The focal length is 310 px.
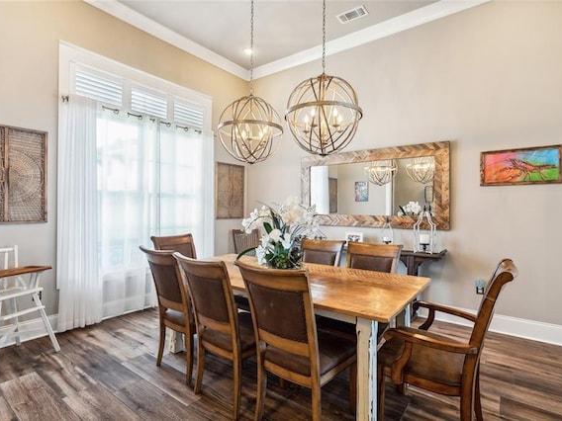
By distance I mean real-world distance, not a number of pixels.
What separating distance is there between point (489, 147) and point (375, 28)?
216 cm

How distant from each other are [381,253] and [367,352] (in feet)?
4.11

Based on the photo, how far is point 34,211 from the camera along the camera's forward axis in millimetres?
3233

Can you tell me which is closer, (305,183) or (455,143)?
(455,143)

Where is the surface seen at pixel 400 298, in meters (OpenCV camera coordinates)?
(0.74, 0.55, 1.90)

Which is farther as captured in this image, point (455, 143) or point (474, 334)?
point (455, 143)

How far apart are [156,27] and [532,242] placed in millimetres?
5211

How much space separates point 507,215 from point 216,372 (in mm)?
3318

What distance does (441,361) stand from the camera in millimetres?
1743

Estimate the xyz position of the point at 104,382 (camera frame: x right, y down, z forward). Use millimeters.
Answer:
(-1357, 1330, 2429)

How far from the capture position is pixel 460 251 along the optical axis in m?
3.55

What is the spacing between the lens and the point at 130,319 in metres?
3.78

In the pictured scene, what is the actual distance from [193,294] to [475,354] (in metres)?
1.74

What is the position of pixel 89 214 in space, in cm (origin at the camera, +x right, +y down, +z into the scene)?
(-214, 5, 354)

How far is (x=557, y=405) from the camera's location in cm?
208

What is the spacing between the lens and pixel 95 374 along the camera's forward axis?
256 centimetres

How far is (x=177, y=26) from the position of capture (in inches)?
166

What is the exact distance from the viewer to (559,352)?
2859 mm

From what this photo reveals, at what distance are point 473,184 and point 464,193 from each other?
133 millimetres

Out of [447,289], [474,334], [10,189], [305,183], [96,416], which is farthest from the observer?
[305,183]

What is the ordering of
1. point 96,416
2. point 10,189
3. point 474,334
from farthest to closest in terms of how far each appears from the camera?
point 10,189 > point 96,416 > point 474,334

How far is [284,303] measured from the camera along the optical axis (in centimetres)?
166

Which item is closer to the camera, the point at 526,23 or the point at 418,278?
the point at 418,278
